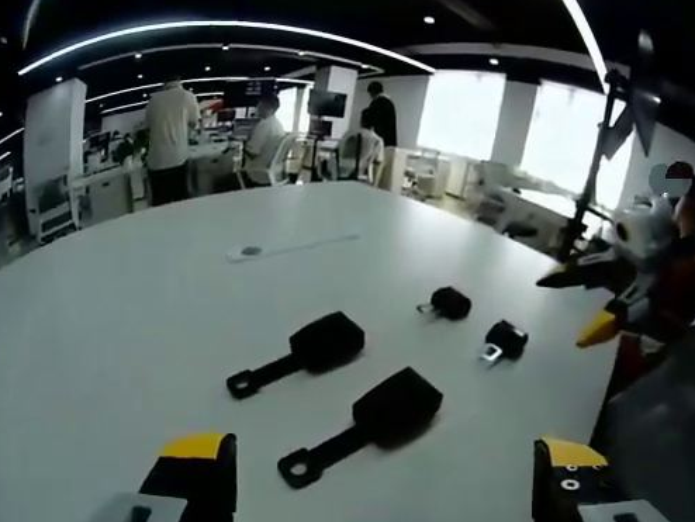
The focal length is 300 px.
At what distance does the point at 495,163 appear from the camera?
88.87 inches

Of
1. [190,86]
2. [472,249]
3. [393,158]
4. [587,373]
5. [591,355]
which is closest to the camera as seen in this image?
[587,373]

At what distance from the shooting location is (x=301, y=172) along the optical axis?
331.2cm

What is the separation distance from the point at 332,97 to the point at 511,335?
12.215ft

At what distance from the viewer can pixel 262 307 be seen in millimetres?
391

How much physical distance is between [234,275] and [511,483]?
0.47 metres

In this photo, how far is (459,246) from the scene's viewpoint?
0.65 meters

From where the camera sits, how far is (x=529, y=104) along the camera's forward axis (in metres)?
3.29

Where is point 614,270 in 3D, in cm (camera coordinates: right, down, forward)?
(32.1, 0.0, 25.5)

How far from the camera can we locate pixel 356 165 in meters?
2.83

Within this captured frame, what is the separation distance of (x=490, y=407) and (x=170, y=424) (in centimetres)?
31.8

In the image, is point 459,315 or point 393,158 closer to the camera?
point 459,315

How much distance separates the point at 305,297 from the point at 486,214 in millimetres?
2179

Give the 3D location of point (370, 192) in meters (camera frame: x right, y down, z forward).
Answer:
(0.083, -0.258, 1.091)

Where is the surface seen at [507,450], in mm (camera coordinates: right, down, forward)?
(144, 172, 202)

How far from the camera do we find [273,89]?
9.235 feet

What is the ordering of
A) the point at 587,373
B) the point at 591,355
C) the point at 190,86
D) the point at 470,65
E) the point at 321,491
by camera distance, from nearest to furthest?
1. the point at 321,491
2. the point at 587,373
3. the point at 591,355
4. the point at 470,65
5. the point at 190,86

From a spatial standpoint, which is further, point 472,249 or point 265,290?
point 472,249

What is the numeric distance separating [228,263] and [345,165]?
257.0 centimetres

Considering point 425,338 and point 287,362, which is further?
point 425,338

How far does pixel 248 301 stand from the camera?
39.8cm

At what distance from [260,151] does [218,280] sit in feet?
7.43

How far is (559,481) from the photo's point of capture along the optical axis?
5.3 cm
